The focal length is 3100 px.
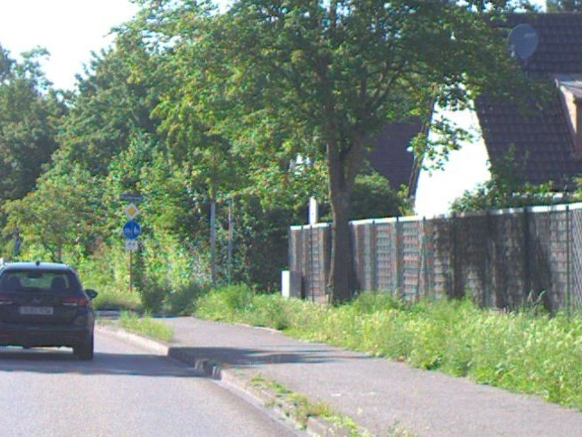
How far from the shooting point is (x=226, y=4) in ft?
207

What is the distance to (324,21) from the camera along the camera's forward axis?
5649 cm

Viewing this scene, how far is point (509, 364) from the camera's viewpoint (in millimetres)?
34577

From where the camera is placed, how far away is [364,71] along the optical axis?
56.5 m

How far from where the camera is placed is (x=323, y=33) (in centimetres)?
5838

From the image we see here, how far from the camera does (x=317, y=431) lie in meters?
28.7

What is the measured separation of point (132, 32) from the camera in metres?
60.8

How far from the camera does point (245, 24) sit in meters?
57.4

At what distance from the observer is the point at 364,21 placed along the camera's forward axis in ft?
188
